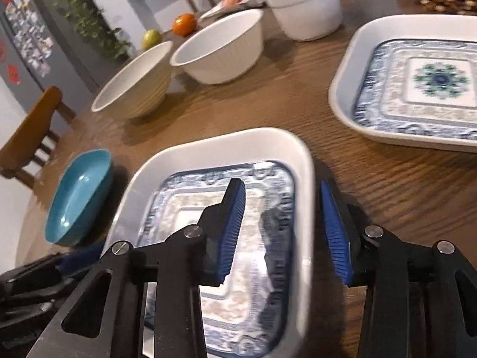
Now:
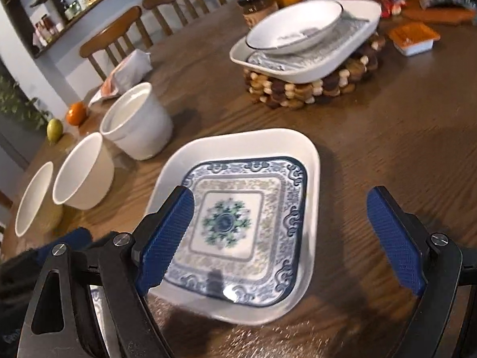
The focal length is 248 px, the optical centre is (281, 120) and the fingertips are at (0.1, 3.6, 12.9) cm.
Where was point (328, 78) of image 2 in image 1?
out of view
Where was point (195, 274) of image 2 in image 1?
[418, 123]
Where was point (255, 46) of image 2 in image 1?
out of view
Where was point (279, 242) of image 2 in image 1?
out of view
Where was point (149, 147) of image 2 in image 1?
[323, 24]
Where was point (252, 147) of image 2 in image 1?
[450, 30]
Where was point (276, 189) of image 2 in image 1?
out of view
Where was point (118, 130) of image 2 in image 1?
out of view
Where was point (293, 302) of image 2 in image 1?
out of view
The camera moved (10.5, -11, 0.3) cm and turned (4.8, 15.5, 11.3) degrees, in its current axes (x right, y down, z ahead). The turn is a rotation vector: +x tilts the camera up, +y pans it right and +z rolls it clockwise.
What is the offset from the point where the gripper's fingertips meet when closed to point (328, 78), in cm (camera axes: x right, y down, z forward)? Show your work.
In image 1: out of view, so can't triangulate
Depth ≈ 21.2 cm
Right of the camera = (x − centre x) × depth ÷ focal length = (328 − 281) × 21.2 ÷ 248 = 4.0 cm
Down from the camera = (y − centre y) × depth ÷ focal length = (78 − 120) × 21.2 ÷ 248 = -3.6 cm
From the fingertips = (right, down, depth) − fingertips = (4.0, -3.6, 21.2) − (0.1, 3.6, 12.9) = (3.9, -7.2, 8.3) cm
If I closed now, would that point be between the fingertips? no
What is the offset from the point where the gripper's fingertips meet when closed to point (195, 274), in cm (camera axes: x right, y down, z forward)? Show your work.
In image 1: (418, 123)
Lens distortion: too large to triangulate
Depth ≈ 14.7 cm
Right of the camera ≈ -6.2 cm
Down from the camera ≈ 11.1 cm
From the fingertips = (right, down, depth) − fingertips = (-6.2, 11.1, 14.7) − (0.1, 3.6, 12.9) = (-6.3, 7.5, 1.8) cm
If I closed now, would that point be between the fingertips? no
